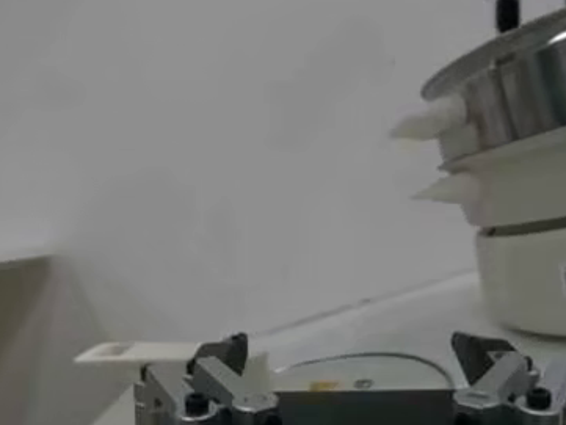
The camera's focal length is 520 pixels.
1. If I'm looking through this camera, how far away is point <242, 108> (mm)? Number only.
732
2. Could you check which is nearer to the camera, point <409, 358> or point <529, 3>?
point <409, 358>
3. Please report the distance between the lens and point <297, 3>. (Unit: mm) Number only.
727
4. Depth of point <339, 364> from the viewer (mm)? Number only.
480
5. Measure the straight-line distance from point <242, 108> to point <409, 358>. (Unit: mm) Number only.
432
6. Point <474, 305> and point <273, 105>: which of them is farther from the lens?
point <273, 105>
